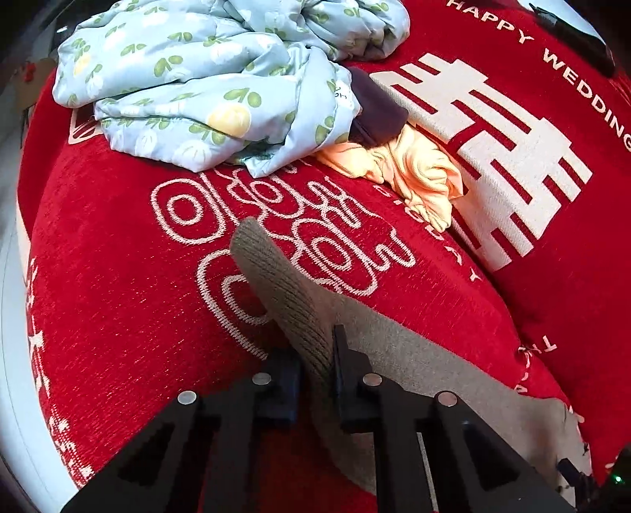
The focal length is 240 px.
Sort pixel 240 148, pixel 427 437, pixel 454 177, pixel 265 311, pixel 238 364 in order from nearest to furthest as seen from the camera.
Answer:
pixel 427 437, pixel 238 364, pixel 265 311, pixel 240 148, pixel 454 177

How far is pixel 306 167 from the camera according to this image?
22.8cm

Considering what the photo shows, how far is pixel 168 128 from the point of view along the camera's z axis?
0.481ft

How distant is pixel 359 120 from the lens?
0.854 ft

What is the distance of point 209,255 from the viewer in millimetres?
139

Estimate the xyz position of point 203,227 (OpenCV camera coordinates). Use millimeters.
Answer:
(-78, -29, 150)

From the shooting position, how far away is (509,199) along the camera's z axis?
0.238 m

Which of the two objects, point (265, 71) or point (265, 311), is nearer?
point (265, 311)

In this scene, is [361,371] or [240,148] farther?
[240,148]

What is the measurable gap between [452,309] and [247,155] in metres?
0.234

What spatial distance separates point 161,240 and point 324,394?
0.132 metres

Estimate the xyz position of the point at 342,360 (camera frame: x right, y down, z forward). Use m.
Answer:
(0.010, 0.036, 0.092)

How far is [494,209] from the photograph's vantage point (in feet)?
0.840

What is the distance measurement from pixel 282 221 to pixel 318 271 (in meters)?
0.050

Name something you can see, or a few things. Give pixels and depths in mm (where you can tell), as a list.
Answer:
- red backrest cushion (552, 197)
- orange garment (418, 170): 288 mm
- red sofa seat (118, 276): 109 mm

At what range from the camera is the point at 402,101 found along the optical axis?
27.3 centimetres

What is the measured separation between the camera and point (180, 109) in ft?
0.466

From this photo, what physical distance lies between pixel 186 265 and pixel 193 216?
42 mm
